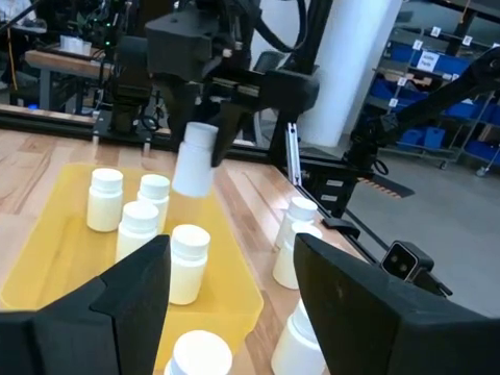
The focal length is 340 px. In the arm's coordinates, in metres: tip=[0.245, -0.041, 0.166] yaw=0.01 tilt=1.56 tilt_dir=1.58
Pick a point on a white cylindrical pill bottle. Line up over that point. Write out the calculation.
White cylindrical pill bottle: at (195, 159)
Where the gripper would land: below the image
Gap right in the image: about -0.015 m
Gap up in the image: about 0.221 m
Image right, in the arm's axes = (cos(yaw), sin(yaw)) = (cos(0.01), sin(0.01)) = (1.000, 0.010)
Image up, in the arm's axes = (-sin(yaw), cos(yaw)) = (-0.010, 1.000)
Move = gap right * image right + gap up * image up = -0.015 * (1.000, 0.010) + 0.221 * (-0.010, 1.000) = (-0.017, 0.221) m
New position = tip + move = (0.245, -0.041) + (-0.017, 0.221) = (0.228, 0.180) m
Length of the move = sqrt((-0.017)^2 + 0.221^2) = 0.222 m
Lined up already (within 0.02 m)? 0.222 >= 0.02, so no
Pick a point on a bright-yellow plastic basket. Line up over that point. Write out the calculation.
Bright-yellow plastic basket: at (48, 250)
Where the gripper would land: below the image
Gap right in the image: about -0.141 m
Gap up in the image: about 0.197 m
Image right, in the arm's axes = (cos(yaw), sin(yaw)) = (cos(0.01), sin(0.01)) = (1.000, 0.010)
Image up, in the arm's axes = (-sin(yaw), cos(yaw)) = (-0.010, 1.000)
Move = gap right * image right + gap up * image up = -0.141 * (1.000, 0.010) + 0.197 * (-0.010, 1.000) = (-0.143, 0.196) m
New position = tip + move = (0.245, -0.041) + (-0.143, 0.196) = (0.102, 0.155) m
Length of the move = sqrt((-0.143)^2 + 0.196^2) = 0.243 m
Lined up already (within 0.02 m)? 0.243 >= 0.02, so no
